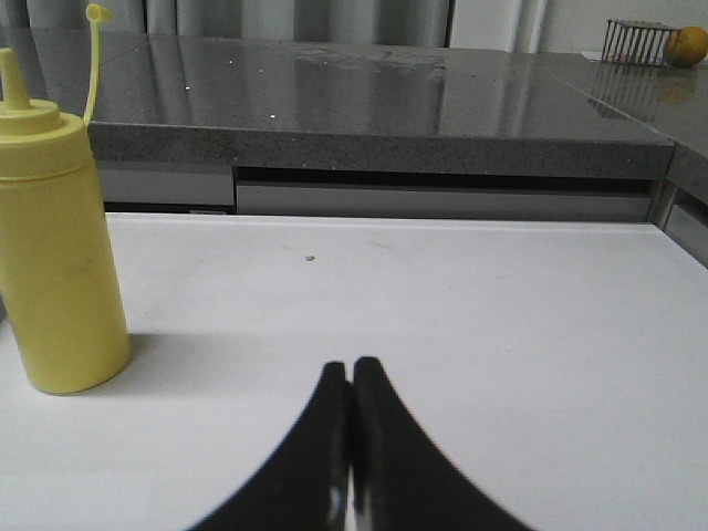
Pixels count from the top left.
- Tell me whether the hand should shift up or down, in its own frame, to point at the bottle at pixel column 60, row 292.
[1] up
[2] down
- 2
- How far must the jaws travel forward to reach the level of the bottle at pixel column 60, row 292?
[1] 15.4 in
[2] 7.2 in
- 2
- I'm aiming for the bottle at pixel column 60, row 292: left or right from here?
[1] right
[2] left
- 2
